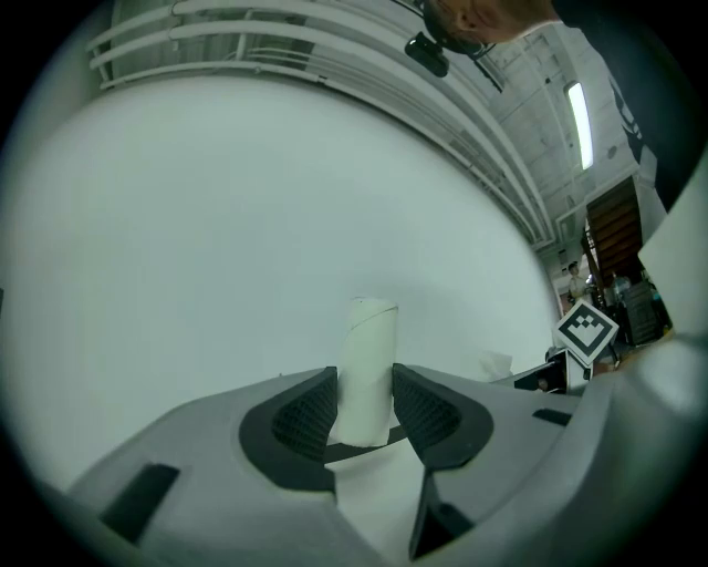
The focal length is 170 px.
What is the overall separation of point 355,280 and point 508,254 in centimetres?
136.0

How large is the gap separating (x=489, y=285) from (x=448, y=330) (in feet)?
1.393

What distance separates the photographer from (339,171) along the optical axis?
438 mm

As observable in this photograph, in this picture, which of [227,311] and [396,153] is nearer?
[227,311]

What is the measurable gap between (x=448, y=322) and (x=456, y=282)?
6.15 inches

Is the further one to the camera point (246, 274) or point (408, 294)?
point (408, 294)

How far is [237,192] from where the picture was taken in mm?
274

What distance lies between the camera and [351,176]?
453 millimetres

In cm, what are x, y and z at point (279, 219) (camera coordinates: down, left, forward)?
(-12.6, 15.7, 29.8)

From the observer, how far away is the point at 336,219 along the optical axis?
36.4cm

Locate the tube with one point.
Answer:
(367, 364)

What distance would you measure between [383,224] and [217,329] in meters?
0.426

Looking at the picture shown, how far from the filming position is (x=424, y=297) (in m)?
0.403

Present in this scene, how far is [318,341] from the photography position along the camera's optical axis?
0.257m

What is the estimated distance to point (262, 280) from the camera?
25.0cm

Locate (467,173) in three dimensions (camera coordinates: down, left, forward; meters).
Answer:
(-1.113, -1.086, 1.322)

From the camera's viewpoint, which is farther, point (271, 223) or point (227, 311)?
point (271, 223)

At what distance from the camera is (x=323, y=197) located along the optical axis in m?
0.370
